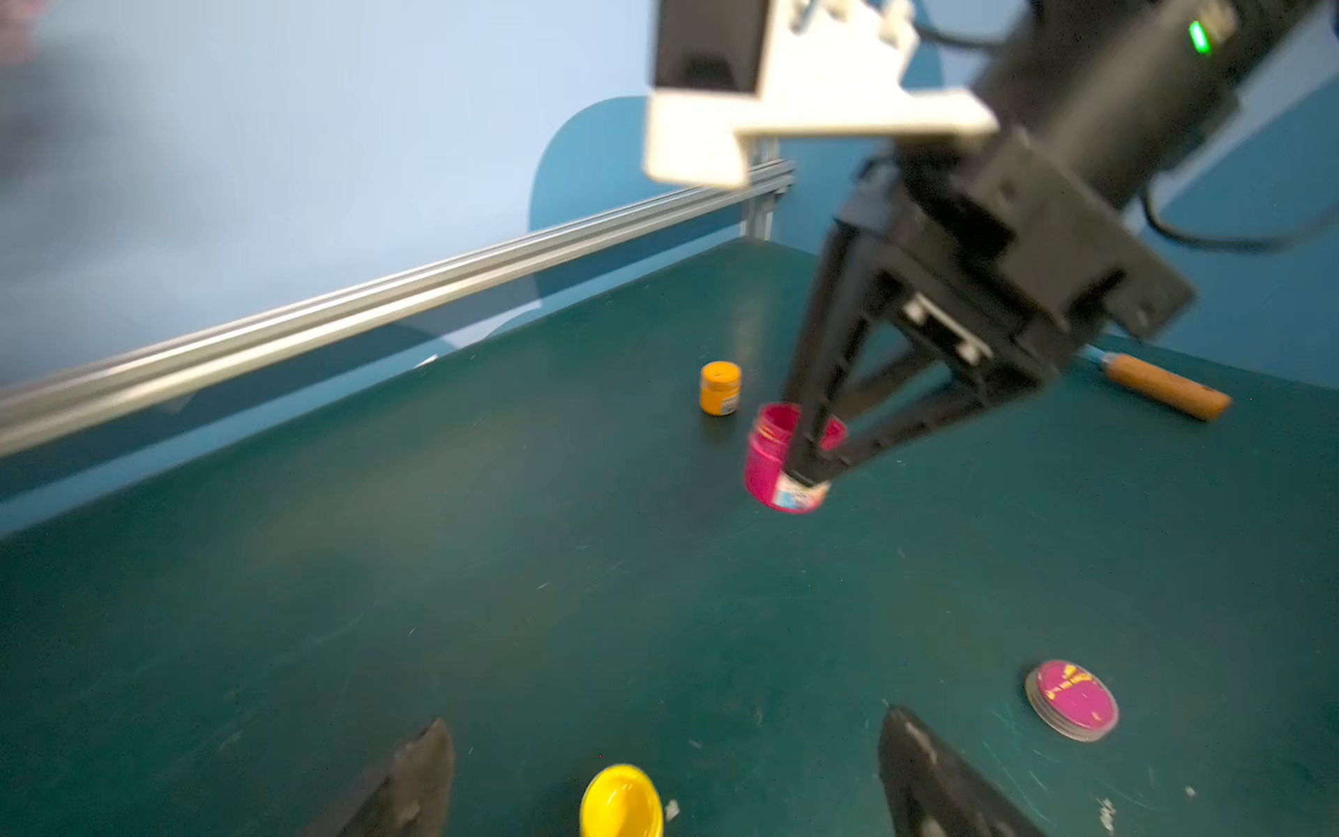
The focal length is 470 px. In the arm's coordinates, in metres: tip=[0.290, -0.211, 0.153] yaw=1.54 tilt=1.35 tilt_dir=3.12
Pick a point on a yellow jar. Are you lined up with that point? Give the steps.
Yellow jar: pixel (622, 800)
Going straight down, the gripper lands: below the image
Error right in the image ≈ -0.019 m
Error up in the image ≈ 0.021 m
Image right, in the arm's axes = (cos(yaw), sin(yaw)) = (cos(1.54), sin(1.54)) = (0.031, 1.000)
Image up, in the arm's axes = (-sin(yaw), cos(yaw)) = (-1.000, 0.031)
Move = error right × image right + error up × image up = -0.019 × (0.031, 1.000) + 0.021 × (-1.000, 0.031) = (-0.022, -0.018) m
New position = tip + move = (0.290, -0.211) + (-0.022, -0.018) = (0.268, -0.229) m
Distance to move = √((-0.022)² + (-0.018)²) = 0.028 m
Lined up (within 0.02 m)? 0.028 ≥ 0.02, so no
